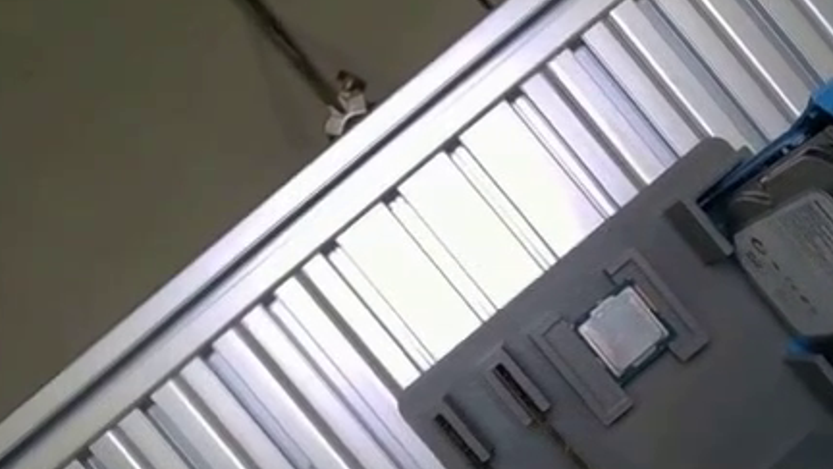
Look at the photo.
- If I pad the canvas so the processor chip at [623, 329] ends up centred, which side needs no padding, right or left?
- left
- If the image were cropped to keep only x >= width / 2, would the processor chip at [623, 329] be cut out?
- no
